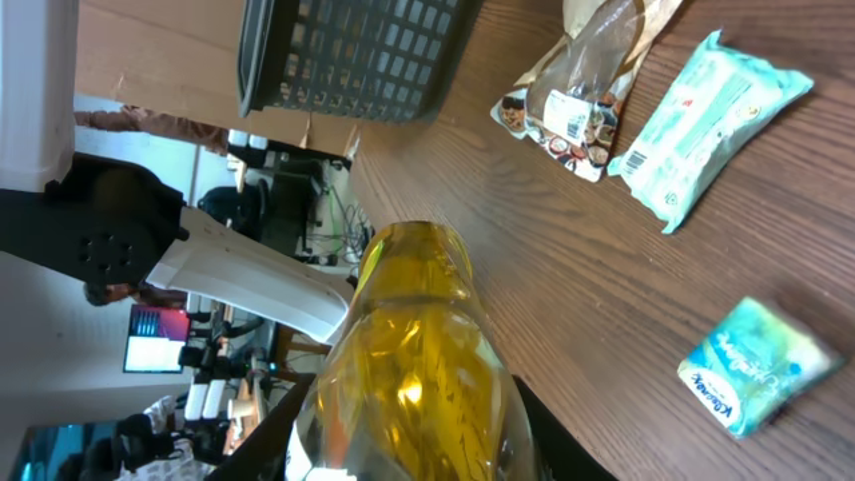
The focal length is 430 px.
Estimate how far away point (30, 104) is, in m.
0.26
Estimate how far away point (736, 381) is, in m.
0.26
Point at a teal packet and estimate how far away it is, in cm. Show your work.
Pixel: (731, 91)
Edge pixels: (669, 90), (733, 152)
Apparent span = √((733 − 669)² + (152 − 90)²) = 89 px
Actual span ≈ 6.4 cm
Distance from the camera = focal length × actual span / apparent span = 430 × 6.4 / 89 = 30.9 cm
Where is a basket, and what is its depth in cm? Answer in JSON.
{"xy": [342, 58], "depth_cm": 55.6}
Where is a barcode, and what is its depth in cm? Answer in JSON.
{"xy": [636, 159], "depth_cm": 34.4}
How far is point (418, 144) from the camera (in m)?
0.72
